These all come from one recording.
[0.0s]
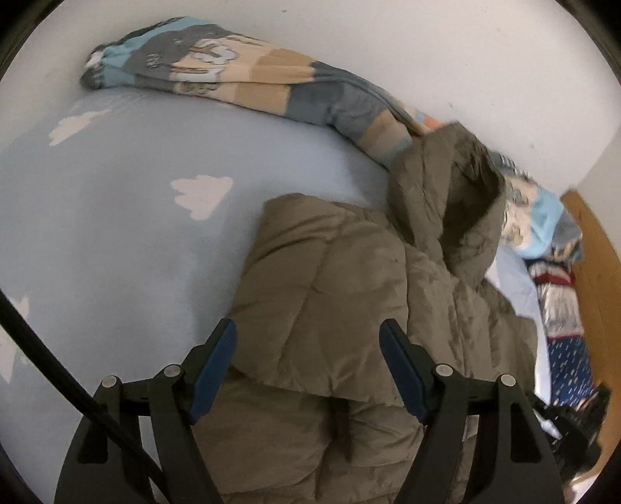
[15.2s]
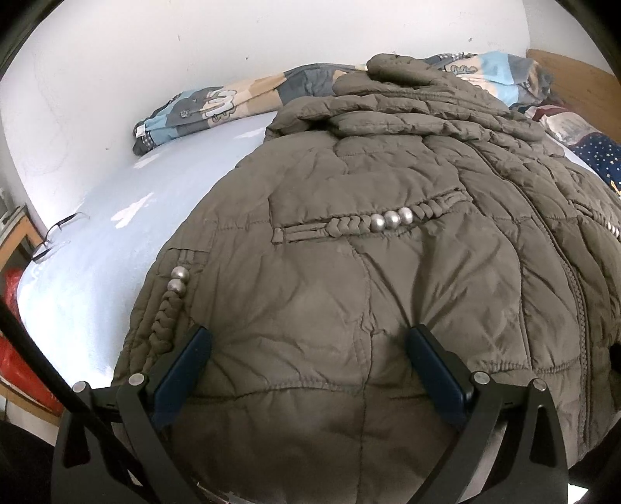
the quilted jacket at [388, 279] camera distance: 114 mm.
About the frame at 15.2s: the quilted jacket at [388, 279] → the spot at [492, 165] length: 180 mm.
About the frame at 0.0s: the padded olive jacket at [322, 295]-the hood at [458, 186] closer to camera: The padded olive jacket.
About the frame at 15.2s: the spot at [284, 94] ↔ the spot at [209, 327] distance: 752 mm.
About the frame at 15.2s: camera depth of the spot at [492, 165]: 168 mm.
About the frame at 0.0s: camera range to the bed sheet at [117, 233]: 182 mm.
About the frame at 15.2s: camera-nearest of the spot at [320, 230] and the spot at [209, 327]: The spot at [209, 327].
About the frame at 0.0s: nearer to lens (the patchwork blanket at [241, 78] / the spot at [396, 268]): The spot at [396, 268].
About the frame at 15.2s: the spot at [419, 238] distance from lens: 124 mm.
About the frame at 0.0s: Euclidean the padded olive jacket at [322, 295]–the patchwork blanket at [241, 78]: 450 mm.
